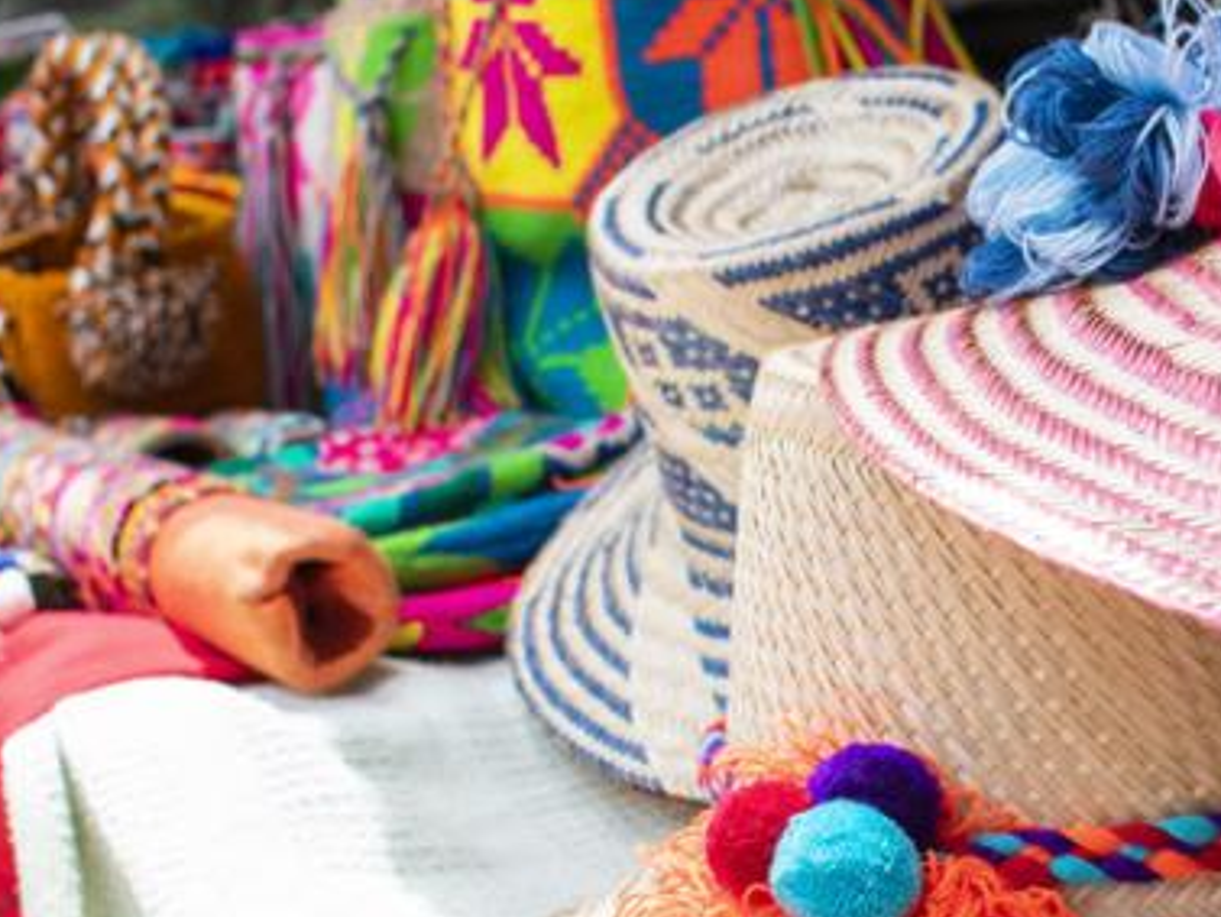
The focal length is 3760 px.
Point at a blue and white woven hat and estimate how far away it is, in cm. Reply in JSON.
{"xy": [694, 361], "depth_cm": 128.2}
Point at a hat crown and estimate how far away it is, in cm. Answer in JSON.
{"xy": [1015, 656], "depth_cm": 98.8}
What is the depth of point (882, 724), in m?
1.007
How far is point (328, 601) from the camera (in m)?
1.497
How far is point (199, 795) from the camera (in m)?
1.327
